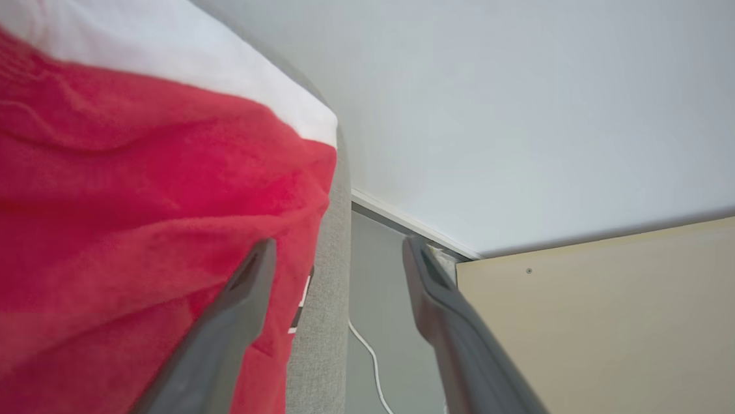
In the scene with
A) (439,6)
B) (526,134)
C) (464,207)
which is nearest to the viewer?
(439,6)

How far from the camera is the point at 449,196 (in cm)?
58.2

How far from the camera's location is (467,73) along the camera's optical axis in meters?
0.391

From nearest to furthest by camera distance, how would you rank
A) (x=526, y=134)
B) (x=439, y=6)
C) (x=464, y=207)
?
(x=439, y=6), (x=526, y=134), (x=464, y=207)

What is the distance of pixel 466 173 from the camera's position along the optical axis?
532 millimetres

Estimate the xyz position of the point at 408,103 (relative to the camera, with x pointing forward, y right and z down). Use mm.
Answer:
(429, 52, -132)

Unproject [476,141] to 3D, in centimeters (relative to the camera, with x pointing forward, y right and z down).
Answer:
(47.5, 15.4, -9.3)

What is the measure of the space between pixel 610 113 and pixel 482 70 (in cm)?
18.2

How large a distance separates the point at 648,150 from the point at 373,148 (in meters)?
0.393

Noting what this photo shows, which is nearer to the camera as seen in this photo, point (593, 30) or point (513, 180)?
point (593, 30)

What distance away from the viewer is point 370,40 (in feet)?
1.180

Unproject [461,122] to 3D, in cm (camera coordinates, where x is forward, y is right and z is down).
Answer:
(44.9, 12.5, -11.3)

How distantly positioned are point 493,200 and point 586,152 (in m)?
0.153

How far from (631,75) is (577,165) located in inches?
5.94

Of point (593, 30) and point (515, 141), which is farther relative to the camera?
point (515, 141)

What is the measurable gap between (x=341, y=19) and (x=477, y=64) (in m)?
0.157

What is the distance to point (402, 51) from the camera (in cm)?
36.9

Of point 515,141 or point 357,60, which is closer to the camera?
point 357,60

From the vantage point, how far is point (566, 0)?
31.7 cm

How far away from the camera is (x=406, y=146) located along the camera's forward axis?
0.491 meters

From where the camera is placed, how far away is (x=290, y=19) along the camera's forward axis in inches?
13.45

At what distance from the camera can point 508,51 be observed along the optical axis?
1.196ft

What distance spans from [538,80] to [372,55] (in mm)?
194
